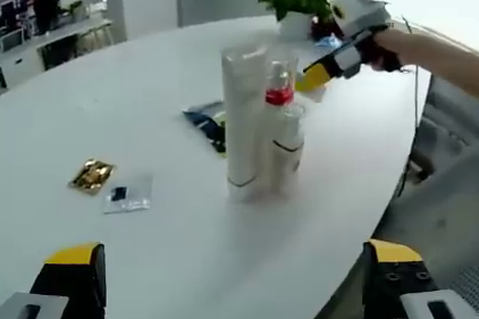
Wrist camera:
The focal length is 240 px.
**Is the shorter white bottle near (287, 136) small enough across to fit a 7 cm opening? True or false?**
true

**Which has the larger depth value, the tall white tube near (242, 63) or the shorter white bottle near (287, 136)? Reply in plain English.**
That would be the shorter white bottle.

